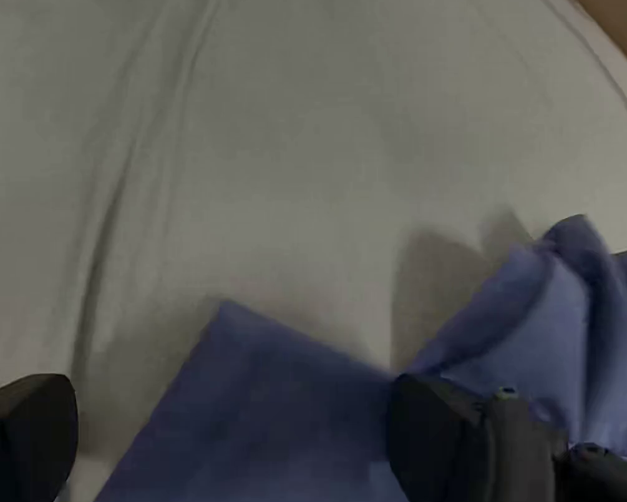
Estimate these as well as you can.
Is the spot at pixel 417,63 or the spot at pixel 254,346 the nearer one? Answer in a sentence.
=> The nearer to the camera, of the spot at pixel 417,63 and the spot at pixel 254,346, is the spot at pixel 254,346.
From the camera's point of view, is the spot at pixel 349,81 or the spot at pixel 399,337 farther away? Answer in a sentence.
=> Depth comparison of the spot at pixel 399,337 and the spot at pixel 349,81: the farther is the spot at pixel 349,81.
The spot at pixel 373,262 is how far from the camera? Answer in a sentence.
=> The spot at pixel 373,262 lies at roughly 133 mm from the camera.
